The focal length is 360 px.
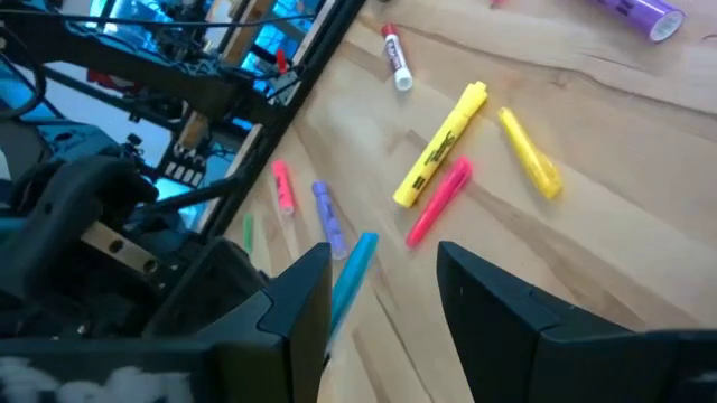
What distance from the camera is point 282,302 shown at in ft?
0.223

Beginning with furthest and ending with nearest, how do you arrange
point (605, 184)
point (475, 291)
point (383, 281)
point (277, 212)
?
point (277, 212)
point (383, 281)
point (605, 184)
point (475, 291)

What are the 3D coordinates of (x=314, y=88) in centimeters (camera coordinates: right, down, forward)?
(-7.1, -18.4, 61.3)

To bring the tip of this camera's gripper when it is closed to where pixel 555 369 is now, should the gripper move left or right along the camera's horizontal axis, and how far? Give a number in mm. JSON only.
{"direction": "right", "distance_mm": 20}

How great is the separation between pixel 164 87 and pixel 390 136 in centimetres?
33.8

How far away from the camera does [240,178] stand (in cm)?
66.7

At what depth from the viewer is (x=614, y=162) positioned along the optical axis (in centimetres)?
20.9

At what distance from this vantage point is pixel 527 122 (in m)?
0.264

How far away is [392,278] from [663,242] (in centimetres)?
18.9

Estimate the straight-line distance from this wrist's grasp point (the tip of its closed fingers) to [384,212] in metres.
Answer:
0.247

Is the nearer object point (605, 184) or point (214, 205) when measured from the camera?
point (605, 184)

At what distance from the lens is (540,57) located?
0.274m

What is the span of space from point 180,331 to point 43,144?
7.58 inches

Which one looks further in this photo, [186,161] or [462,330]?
[186,161]

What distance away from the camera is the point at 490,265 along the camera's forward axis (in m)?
0.089

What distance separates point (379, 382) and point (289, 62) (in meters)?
0.579

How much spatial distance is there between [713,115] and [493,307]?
0.642 feet

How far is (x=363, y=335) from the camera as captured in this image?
318 mm

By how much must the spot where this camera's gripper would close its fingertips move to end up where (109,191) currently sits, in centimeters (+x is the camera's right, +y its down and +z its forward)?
(-11.4, -2.1, 4.2)

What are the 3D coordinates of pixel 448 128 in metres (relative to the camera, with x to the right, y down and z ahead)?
(0.077, -0.059, 0.304)

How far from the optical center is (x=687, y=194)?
178 millimetres

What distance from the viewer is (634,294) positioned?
0.180 metres

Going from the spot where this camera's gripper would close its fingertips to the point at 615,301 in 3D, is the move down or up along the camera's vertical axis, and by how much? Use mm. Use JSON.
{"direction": "down", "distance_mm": 34}

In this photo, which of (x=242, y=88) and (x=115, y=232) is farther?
(x=242, y=88)

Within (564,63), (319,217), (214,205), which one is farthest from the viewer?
(214,205)

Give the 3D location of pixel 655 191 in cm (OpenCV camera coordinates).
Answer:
(15.6, -0.3, 18.8)
